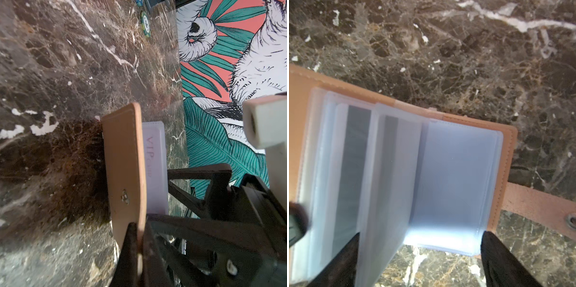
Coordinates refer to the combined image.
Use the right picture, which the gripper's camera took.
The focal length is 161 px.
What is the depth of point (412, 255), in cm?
14.3
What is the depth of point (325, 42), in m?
0.141
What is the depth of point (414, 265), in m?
0.144
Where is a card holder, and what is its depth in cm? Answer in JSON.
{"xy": [295, 111], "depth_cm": 8.8}
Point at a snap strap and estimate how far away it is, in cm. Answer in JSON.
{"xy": [555, 213], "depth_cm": 12.6}
